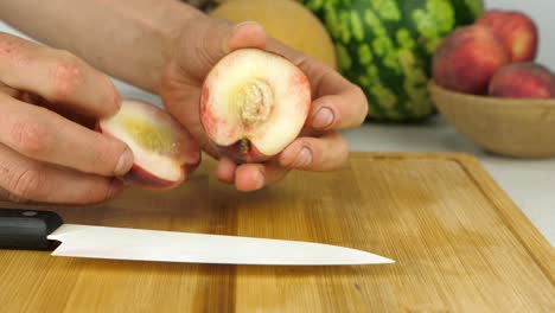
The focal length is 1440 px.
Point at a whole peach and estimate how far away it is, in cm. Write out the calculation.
Pixel: (469, 59)
Opposite edges: (434, 80), (501, 40)
Size in pixels = sqrt((501 - 434)^2 + (80 - 40)^2) = 78 px
Actual size ≈ 6.0 cm
Depth = focal length * actual size / size in pixels = 1440 * 6.0 / 78 = 110.8 cm
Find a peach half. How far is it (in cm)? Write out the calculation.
Pixel: (254, 104)
Opposite edges: (222, 153), (285, 58)
Size in pixels = sqrt((285 - 222)^2 + (153 - 58)^2) = 114 px
Actual size ≈ 7.2 cm
Depth = focal length * actual size / size in pixels = 1440 * 7.2 / 114 = 90.9 cm
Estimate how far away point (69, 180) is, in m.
0.910
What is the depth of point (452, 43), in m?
1.120
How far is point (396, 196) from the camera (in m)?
0.980
